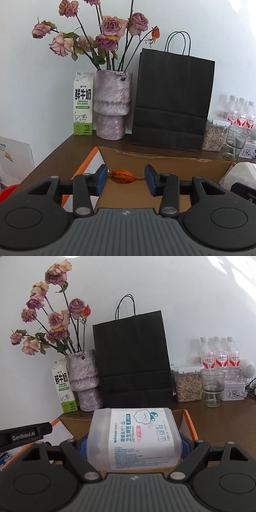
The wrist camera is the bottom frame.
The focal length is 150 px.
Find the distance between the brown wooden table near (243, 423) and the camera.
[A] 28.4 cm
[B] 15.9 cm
A

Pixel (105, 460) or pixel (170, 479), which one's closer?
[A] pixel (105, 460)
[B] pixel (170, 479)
B

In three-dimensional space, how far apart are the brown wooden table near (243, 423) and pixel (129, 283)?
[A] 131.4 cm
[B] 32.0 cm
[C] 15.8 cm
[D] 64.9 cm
D

